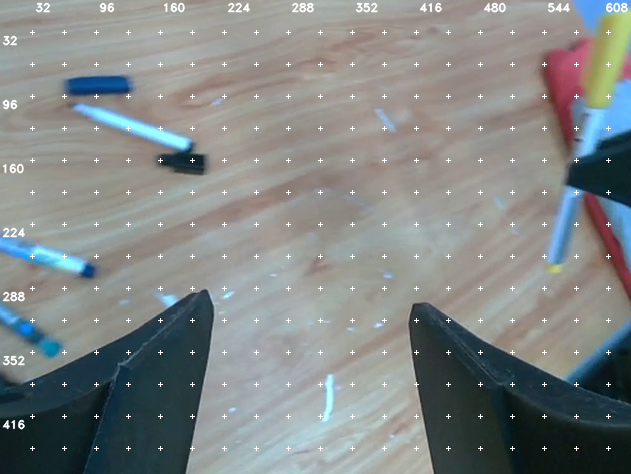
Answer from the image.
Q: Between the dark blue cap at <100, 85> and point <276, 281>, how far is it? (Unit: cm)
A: 18.5
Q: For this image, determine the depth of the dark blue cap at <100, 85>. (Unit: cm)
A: 33.8
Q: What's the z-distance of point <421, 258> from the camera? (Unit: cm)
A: 42.9
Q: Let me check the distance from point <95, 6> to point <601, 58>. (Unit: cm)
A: 33.5
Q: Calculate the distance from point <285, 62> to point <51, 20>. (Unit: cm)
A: 17.8
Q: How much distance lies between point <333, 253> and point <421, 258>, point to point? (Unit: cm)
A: 8.7
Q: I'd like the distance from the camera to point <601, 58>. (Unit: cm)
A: 21.1
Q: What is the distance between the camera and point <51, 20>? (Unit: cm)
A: 34.3
